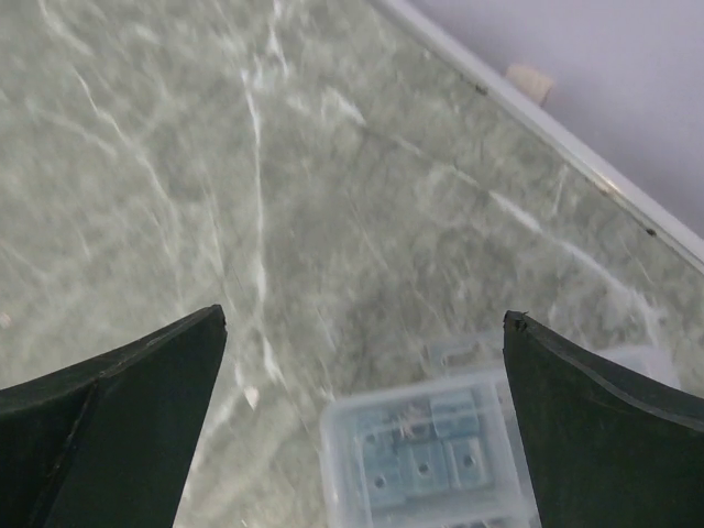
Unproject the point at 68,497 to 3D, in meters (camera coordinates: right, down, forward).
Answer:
(-0.046, 0.038, 0.079)

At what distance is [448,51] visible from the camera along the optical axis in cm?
27.7

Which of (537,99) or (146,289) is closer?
(146,289)

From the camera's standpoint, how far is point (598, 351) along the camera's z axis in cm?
21.8

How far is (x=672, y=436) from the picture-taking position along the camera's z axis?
61mm

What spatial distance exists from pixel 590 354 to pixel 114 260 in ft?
0.76

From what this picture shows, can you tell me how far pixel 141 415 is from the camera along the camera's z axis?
10.2cm

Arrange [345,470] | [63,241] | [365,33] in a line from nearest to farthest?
[345,470] < [63,241] < [365,33]

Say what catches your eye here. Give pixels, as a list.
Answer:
- clear box [421, 451]

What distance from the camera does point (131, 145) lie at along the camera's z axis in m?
0.27

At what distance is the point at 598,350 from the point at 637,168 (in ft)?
0.37

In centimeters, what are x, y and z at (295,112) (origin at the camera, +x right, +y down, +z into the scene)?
(-3.2, -8.5, 27.1)

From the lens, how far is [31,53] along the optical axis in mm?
299

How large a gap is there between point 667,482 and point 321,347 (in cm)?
17.8

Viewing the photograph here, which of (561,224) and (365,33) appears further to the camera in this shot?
(365,33)

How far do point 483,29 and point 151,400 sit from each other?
0.27m

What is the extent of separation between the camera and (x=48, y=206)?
266 millimetres

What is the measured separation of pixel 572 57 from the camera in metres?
0.25
